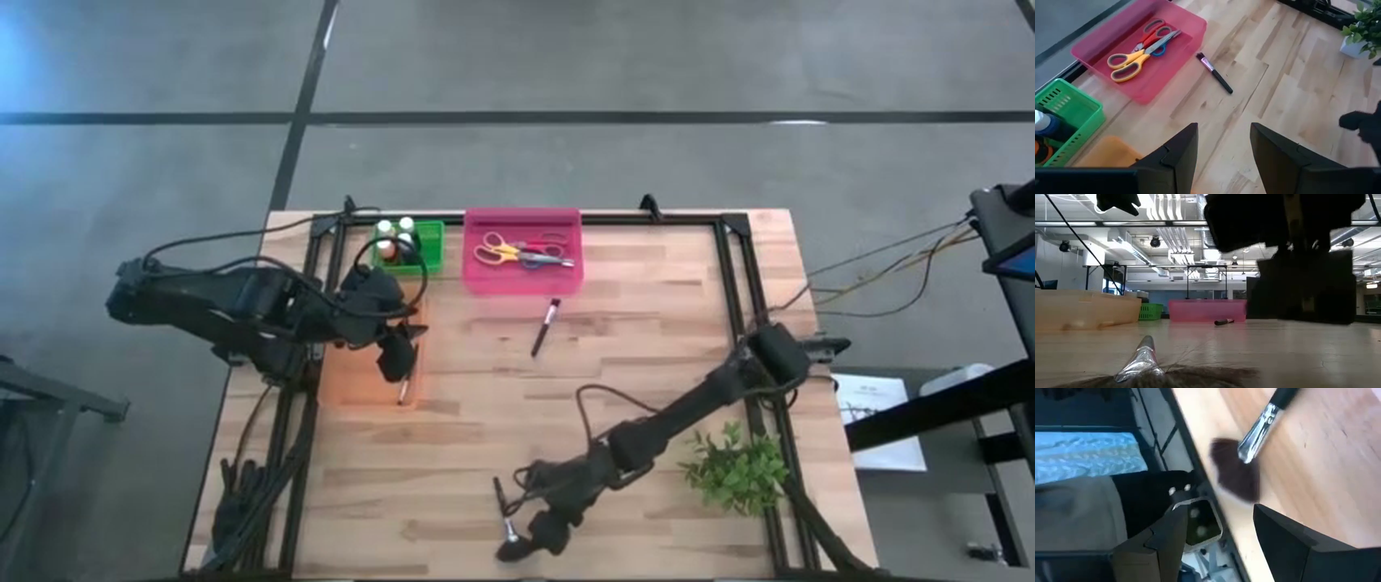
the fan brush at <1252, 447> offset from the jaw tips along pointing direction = 4.0 cm
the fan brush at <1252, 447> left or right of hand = right
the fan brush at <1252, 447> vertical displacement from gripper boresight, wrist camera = up by 3.4 cm
